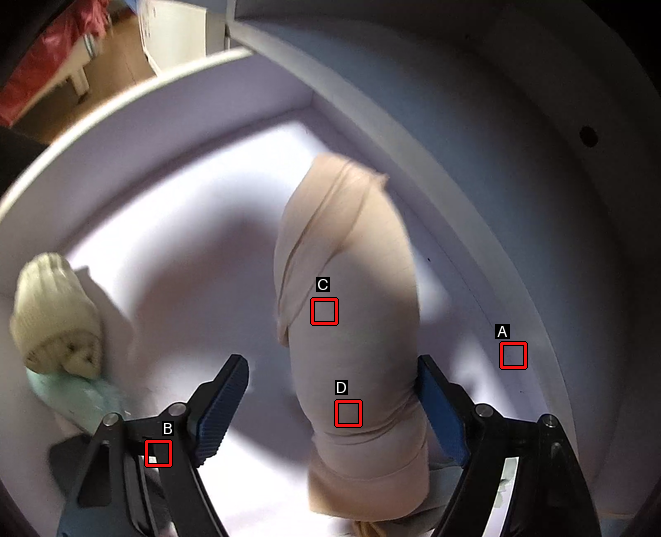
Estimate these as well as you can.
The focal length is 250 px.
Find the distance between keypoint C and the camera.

About 9.5 cm

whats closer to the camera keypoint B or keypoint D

Keypoint B

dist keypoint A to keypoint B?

About 25.4 cm

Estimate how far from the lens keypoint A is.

About 18.1 cm

